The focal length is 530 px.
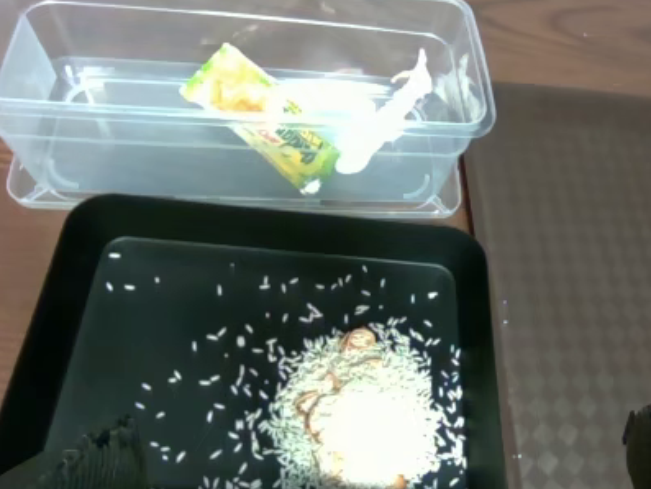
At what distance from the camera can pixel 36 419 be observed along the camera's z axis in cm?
31.7

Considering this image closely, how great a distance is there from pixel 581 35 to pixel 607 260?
0.27 meters

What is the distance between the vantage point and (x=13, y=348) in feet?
1.14

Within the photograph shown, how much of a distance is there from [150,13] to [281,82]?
108 mm

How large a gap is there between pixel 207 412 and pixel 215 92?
241 millimetres

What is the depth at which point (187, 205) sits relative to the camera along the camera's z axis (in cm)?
36.2

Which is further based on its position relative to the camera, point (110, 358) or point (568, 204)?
point (568, 204)

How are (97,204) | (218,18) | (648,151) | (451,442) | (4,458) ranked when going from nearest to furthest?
(4,458) → (451,442) → (97,204) → (218,18) → (648,151)

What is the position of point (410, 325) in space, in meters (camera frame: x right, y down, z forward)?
(0.060, 0.056, 0.367)

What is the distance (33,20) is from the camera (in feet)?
1.28

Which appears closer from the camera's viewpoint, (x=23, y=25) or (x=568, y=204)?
(x=23, y=25)

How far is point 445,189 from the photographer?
419 millimetres

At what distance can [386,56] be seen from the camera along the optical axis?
0.43 meters

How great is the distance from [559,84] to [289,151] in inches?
12.10

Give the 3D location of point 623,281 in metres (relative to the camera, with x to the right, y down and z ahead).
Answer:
(0.235, 0.029, 0.396)

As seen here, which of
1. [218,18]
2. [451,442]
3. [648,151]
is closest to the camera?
[451,442]

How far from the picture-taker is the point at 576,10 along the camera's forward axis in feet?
1.82

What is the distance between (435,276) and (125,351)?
0.702ft

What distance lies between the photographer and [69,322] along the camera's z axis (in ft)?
1.14

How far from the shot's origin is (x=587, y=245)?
0.41m

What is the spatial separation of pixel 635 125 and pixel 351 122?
0.32 meters

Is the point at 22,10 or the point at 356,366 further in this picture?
the point at 22,10

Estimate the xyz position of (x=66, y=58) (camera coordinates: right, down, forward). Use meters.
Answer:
(-0.196, -0.142, 0.428)
